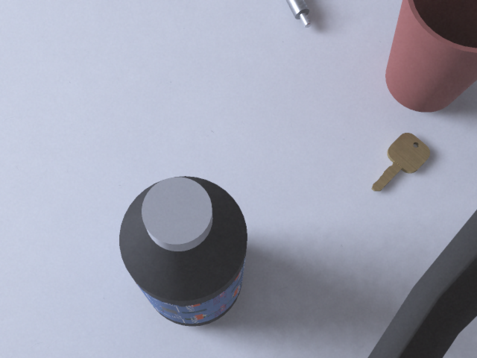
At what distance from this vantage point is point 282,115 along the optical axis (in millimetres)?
453

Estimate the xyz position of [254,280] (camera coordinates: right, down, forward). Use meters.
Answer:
(0.010, 0.065, 0.414)

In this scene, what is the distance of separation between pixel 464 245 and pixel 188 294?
0.551ft

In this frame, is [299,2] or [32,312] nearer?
[32,312]

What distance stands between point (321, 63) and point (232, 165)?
0.339ft

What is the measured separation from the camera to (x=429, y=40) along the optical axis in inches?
14.39

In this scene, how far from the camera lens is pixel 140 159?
44.0 cm

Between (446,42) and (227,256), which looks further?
(446,42)

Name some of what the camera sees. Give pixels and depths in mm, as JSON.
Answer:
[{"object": "plug", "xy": [299, 11], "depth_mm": 469}]

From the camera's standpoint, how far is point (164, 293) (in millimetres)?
304

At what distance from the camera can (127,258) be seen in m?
0.31

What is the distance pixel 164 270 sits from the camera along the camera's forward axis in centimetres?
29.4

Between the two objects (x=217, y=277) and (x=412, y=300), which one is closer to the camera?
(x=412, y=300)

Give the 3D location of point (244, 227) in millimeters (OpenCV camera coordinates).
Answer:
(3, 24, 316)

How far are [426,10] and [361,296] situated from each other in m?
0.20

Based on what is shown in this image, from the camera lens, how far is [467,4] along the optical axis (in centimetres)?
42.1

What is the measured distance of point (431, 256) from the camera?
0.42m

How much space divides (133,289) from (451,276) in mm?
285
